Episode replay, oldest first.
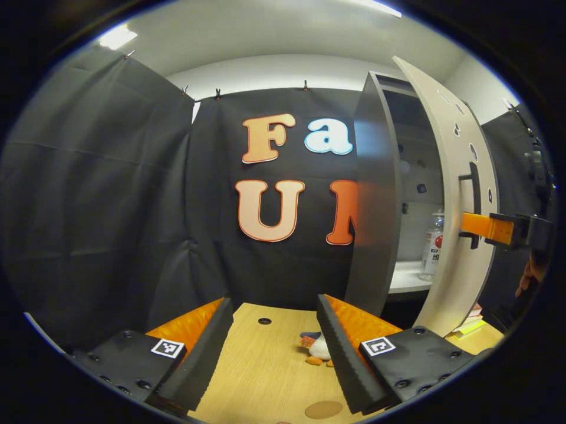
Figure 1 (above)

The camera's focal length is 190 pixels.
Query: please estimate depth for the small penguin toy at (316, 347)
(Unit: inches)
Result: Approx. 15.9 inches
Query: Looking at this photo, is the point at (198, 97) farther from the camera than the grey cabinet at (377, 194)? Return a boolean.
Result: True
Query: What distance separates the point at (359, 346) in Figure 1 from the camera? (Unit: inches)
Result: Approx. 2.7 inches
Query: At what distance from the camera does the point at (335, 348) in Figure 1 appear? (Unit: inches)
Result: Approx. 3.1 inches
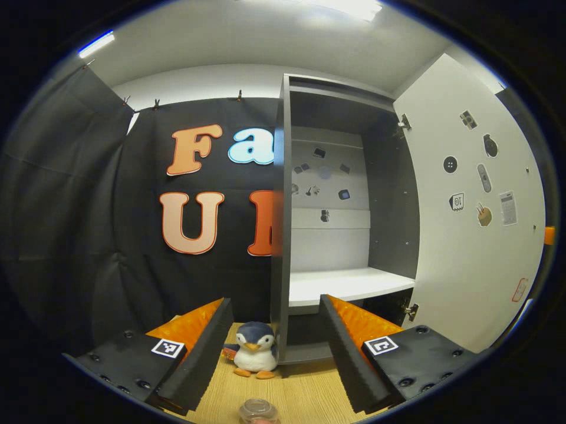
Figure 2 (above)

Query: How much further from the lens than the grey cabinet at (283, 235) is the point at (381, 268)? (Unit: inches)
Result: Approx. 8.5 inches
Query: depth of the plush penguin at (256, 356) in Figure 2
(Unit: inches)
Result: Approx. 13.6 inches
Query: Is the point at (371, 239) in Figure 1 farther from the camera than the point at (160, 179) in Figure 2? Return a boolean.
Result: False
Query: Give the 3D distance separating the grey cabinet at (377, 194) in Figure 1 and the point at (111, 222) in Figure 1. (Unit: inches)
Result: Approx. 33.9 inches
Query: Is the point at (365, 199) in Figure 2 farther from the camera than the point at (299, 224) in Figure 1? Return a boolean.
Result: False
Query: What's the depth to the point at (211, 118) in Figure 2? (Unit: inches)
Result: Approx. 33.0 inches
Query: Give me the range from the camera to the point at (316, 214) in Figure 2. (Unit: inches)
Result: Approx. 25.1 inches
